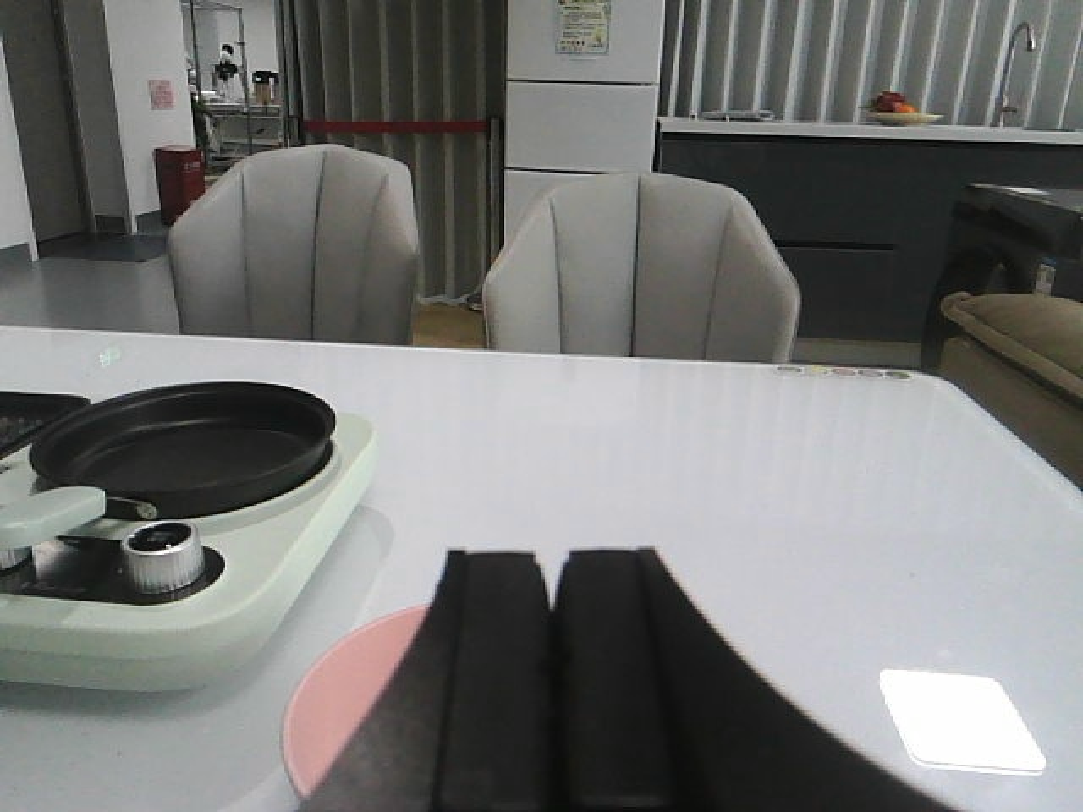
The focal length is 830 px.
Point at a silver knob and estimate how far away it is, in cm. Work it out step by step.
Pixel: (166, 552)
Edge pixels: (153, 524), (174, 592)
Span in the image = √((174 - 153)² + (592 - 524)²) = 71 px
Real span ≈ 3.4 cm
Distance from the camera = focal length × real span / span in the image = 830 × 3.4 / 71 = 39.7 cm
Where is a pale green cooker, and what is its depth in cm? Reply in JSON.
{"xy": [220, 591], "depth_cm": 37.5}
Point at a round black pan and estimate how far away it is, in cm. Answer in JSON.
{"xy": [183, 445], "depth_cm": 53.3}
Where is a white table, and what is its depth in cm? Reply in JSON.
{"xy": [709, 491], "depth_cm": 61.5}
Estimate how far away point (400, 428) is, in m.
0.71
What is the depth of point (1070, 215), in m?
1.66
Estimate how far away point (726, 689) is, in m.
0.08
